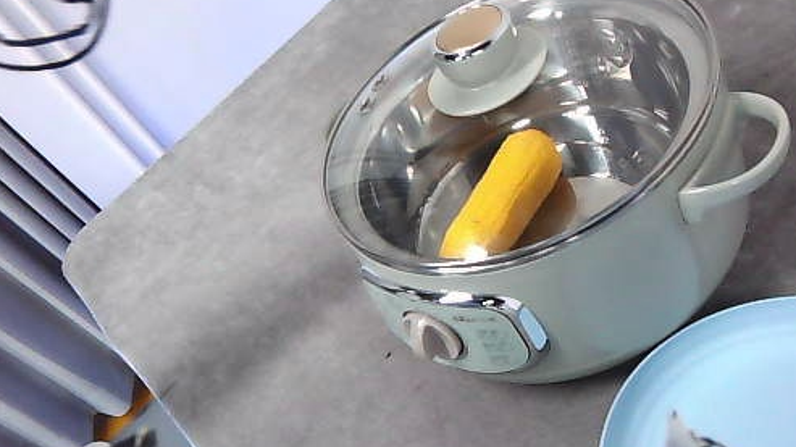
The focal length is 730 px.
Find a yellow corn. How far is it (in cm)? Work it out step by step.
Location: (520, 178)
Edges: (476, 184), (530, 219)
Size in the image = sqrt((530 - 476)**2 + (219 - 184)**2) = 64 px
True size ~ 4.2 cm
Depth = focal length * true size / size in the image = 730 * 4.2 / 64 = 47.9 cm
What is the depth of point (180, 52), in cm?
136.5
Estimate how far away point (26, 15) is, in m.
1.232
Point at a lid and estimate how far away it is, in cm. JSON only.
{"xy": [594, 60], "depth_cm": 47.0}
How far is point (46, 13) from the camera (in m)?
1.240
